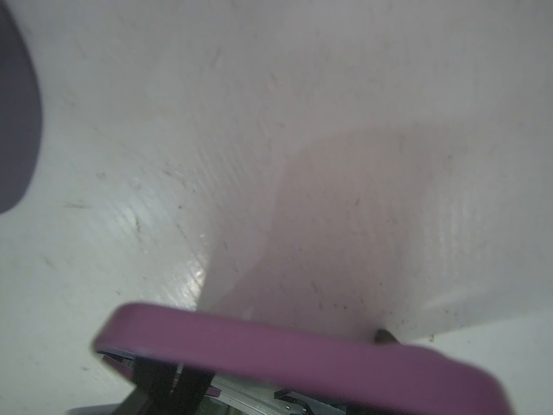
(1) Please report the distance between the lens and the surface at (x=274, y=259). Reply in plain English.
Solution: 3.1 in or so.
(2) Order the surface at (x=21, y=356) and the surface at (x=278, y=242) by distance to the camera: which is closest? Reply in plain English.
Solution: Closer: the surface at (x=278, y=242)
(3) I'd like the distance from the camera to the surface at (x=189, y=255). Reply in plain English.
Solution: Close to 3.2 in.
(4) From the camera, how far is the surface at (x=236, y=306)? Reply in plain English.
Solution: The surface at (x=236, y=306) sits about 3.5 in away.
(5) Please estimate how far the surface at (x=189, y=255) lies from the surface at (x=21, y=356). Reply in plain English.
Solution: Around 4.5 in, point to point.
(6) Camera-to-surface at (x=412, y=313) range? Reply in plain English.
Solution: Somewhere near 3.3 in.
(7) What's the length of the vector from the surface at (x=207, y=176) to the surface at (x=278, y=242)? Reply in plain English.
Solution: Estimated: 1.2 in.
